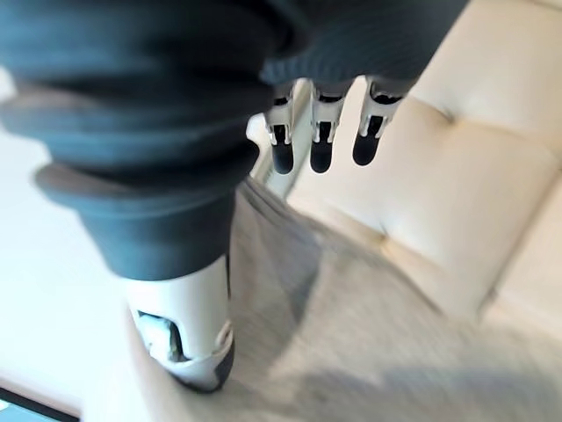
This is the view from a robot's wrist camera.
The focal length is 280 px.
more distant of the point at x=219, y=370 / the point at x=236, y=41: the point at x=219, y=370
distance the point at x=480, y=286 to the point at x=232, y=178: 51.0 cm
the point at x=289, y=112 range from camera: 14.4 cm
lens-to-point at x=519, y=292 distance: 40.0 cm
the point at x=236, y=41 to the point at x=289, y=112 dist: 10.1 cm
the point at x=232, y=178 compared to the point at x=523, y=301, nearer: the point at x=232, y=178
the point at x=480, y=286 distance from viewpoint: 43.2 cm
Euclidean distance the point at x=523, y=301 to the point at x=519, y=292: 1.5 cm
